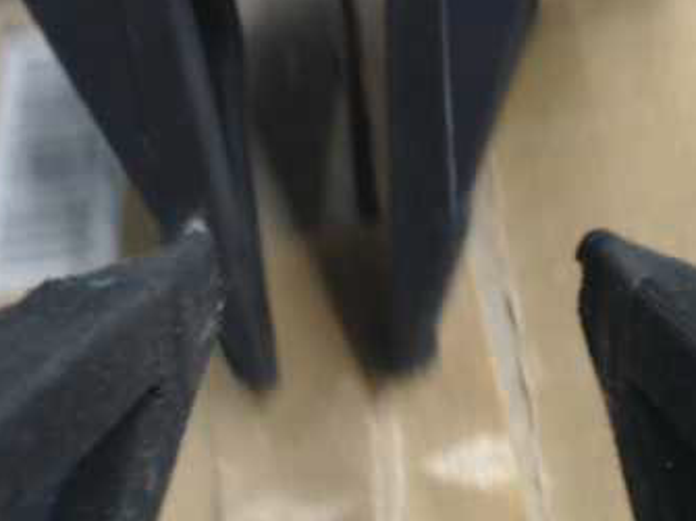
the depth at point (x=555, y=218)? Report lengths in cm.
about 22.6 cm
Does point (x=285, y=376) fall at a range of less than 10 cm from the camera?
no
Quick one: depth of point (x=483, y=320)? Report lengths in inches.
about 8.6 in
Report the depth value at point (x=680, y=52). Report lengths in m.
about 0.236 m
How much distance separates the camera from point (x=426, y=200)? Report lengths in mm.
about 180 mm
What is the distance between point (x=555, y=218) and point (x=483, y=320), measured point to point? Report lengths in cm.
about 2.3 cm
